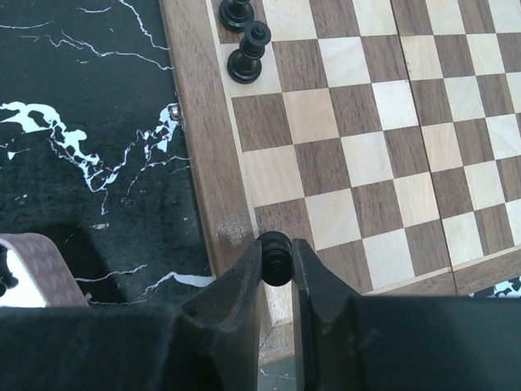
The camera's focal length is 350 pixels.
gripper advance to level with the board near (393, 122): 9.7 cm
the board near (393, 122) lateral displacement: 7.3 cm to the right
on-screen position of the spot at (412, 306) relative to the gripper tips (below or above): below
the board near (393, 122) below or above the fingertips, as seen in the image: above
